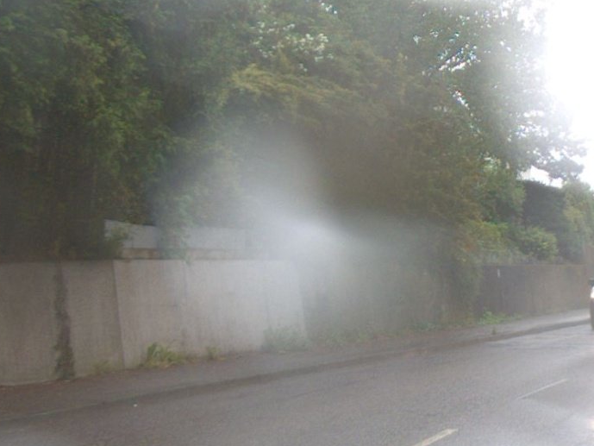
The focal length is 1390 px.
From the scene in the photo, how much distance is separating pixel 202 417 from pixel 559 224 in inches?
1477

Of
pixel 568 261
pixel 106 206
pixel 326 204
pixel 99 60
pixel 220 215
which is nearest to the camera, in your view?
pixel 99 60

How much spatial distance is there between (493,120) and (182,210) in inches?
407

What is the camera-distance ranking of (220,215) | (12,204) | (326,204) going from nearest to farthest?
(12,204) → (220,215) → (326,204)

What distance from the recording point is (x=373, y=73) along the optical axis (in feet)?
98.3

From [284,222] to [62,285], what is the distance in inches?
309

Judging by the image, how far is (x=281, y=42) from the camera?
2694 centimetres

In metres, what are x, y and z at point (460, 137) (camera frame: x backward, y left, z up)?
(-33.69, -3.96, 1.99)

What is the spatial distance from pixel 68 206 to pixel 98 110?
5081 mm

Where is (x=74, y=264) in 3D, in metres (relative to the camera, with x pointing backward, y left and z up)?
(-18.70, 2.86, -0.52)

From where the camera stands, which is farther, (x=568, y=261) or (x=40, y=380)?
(x=568, y=261)

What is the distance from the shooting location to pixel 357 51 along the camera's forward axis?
1153 inches

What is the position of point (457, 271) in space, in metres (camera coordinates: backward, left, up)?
(-35.02, -4.03, -1.15)

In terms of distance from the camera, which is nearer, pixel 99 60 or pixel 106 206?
pixel 99 60

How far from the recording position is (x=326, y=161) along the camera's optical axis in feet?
85.5

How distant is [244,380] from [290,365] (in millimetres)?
1851

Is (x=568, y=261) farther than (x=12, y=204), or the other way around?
(x=568, y=261)

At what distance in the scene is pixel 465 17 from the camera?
30913 millimetres

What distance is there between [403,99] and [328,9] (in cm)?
237

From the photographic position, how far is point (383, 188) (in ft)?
95.4

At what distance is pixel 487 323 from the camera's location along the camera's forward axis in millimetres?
33820

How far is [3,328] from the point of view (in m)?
17.0

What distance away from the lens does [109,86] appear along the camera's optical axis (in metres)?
16.0
